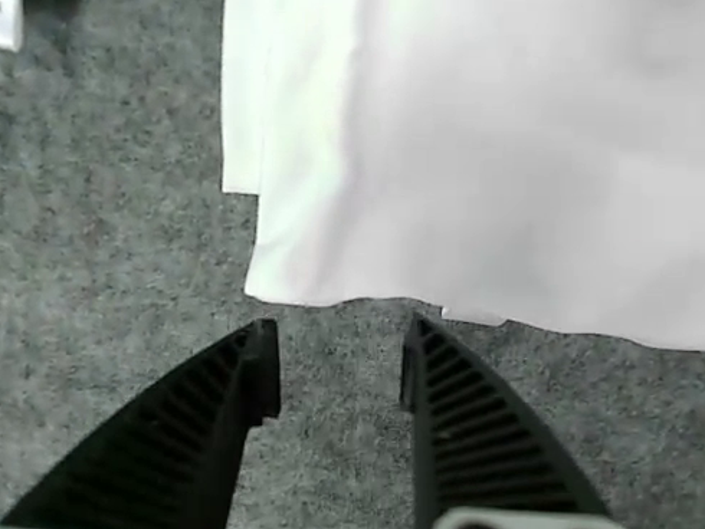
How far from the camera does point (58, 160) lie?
144 millimetres

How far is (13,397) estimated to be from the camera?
17.4 centimetres

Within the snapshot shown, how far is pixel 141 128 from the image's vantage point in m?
0.142

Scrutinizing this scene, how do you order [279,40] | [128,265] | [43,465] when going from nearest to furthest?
1. [279,40]
2. [128,265]
3. [43,465]

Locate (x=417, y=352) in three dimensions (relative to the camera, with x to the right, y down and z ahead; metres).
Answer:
(0.012, 0.016, 0.120)

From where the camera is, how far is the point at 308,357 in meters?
0.175

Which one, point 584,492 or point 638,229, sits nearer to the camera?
point 584,492

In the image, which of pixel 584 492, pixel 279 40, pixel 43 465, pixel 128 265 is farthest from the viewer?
pixel 43 465

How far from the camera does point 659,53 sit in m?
0.144

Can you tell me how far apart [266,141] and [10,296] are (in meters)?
0.077

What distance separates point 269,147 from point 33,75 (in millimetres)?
53

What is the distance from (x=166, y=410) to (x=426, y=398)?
0.041m

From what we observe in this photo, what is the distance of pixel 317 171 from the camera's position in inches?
5.77

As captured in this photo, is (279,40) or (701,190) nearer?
(279,40)

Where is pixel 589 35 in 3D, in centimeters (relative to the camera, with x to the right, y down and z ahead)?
(5.0, -4.8, 14.0)

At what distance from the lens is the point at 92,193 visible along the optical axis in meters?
0.148

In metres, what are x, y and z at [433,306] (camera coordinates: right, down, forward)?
(0.021, 0.011, 0.170)

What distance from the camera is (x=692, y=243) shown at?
0.548 ft

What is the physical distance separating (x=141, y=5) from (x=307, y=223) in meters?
0.059

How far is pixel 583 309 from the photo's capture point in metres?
0.174

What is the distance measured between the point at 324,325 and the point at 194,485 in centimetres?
8.5

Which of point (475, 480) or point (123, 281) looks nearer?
point (475, 480)

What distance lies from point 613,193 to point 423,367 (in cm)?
7.4
